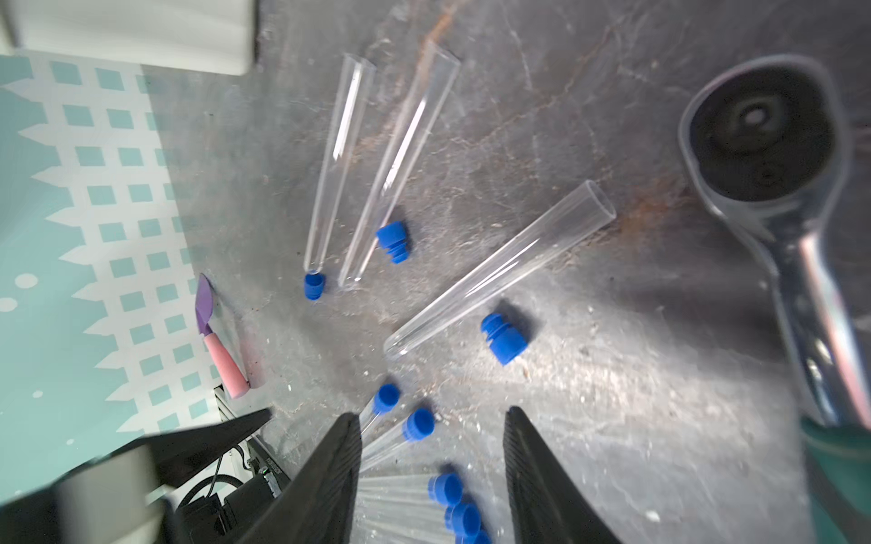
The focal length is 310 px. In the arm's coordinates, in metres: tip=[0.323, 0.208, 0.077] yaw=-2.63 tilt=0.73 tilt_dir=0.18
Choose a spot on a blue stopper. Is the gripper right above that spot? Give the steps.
Blue stopper: pixel (506, 341)
Where the gripper would land: (508, 364)
Offset right in the picture ≈ -0.001 m
Offset up in the picture ≈ 0.010 m
Picture right, in the arm's axes = (cos(yaw), sin(yaw)) = (cos(-2.63), sin(-2.63)) = (-0.872, -0.490)
Picture up, in the arm's axes = (-sin(yaw), cos(yaw)) = (0.490, -0.872)
Move = offset right * picture right + offset up * picture up = -0.001 * (-0.872, -0.490) + 0.010 * (0.490, -0.872) = (0.006, -0.008) m
Goal = tip + move = (0.323, 0.208) + (0.006, -0.008) = (0.329, 0.200) m
Length of the move = sqrt(0.006^2 + (-0.008)^2) = 0.010 m
Lined up (within 0.02 m)? 0.010 < 0.02, so yes
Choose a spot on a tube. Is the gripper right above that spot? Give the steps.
Tube: pixel (582, 212)
Where the gripper would land: (508, 364)
Offset right in the picture ≈ 0.020 m
Offset up in the picture ≈ 0.063 m
Picture right, in the arm's axes = (cos(yaw), sin(yaw)) = (cos(-2.63), sin(-2.63)) = (-0.872, -0.490)
Picture up, in the arm's axes = (-sin(yaw), cos(yaw)) = (0.490, -0.872)
Move = offset right * picture right + offset up * picture up = 0.020 * (-0.872, -0.490) + 0.063 * (0.490, -0.872) = (0.013, -0.065) m
Goal = tip + move = (0.323, 0.208) + (0.013, -0.065) = (0.336, 0.143) m
Length of the move = sqrt(0.013^2 + (-0.065)^2) = 0.066 m
Lined up (within 0.02 m)? 0.066 >= 0.02, so no
